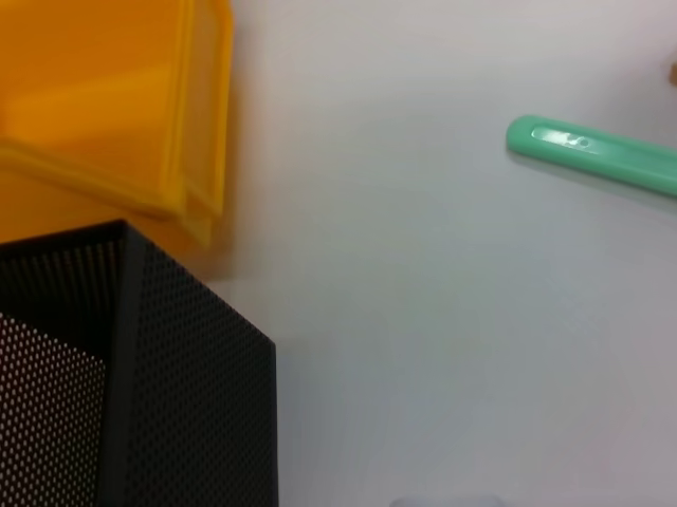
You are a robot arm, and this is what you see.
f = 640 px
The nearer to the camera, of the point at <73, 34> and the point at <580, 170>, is the point at <580, 170>.
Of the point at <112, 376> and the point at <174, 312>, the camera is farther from the point at <174, 312>.
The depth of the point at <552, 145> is 0.250 meters.
